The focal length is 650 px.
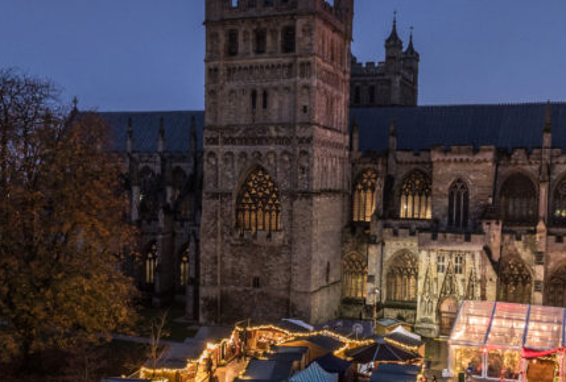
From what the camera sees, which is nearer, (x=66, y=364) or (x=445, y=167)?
(x=66, y=364)

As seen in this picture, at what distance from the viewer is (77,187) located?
2794 cm

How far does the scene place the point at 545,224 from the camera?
34013mm

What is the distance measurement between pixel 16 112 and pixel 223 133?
1210 centimetres

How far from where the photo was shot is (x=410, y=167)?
132 feet

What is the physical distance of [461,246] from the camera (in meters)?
35.1

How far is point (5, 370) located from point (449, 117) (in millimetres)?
28509

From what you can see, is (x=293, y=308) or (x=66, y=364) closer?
(x=66, y=364)

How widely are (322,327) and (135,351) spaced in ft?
32.1

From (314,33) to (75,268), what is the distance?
55.3 feet

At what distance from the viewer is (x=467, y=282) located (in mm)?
34855

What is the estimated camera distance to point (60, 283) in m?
26.8

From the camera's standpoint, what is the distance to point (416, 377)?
918 inches

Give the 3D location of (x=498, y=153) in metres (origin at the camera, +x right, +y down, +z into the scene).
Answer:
(13.07, -2.28, 37.99)

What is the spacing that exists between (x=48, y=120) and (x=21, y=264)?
599cm

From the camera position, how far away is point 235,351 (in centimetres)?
3177

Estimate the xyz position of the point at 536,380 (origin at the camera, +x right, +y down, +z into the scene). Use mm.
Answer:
(10774, 8036, 26545)

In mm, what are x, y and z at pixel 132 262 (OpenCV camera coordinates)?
(-9674, 4718, 44383)

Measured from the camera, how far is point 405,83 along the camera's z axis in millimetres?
53877

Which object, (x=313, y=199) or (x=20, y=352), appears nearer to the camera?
(x=20, y=352)

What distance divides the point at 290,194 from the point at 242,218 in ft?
12.1
